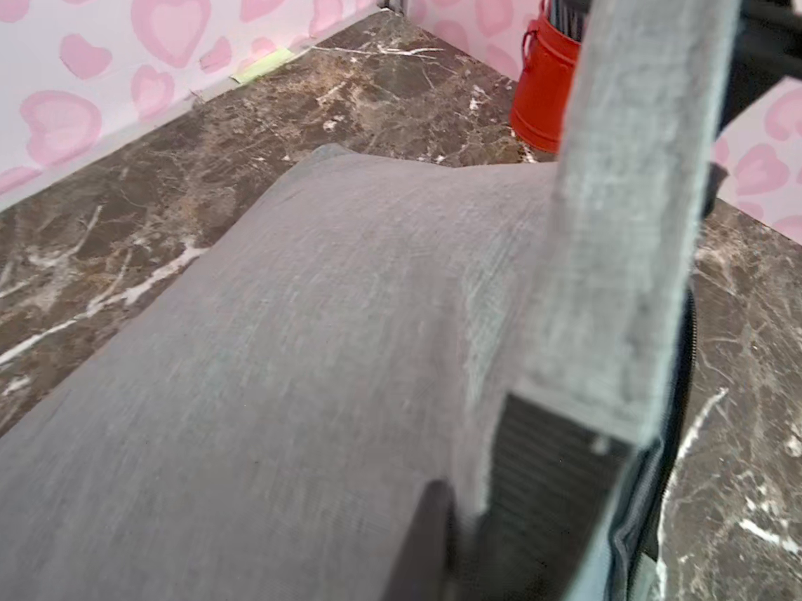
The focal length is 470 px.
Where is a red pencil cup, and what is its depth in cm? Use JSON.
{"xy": [547, 48], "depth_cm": 43.0}
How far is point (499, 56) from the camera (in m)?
0.631
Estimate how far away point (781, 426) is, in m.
0.359
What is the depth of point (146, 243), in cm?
34.6
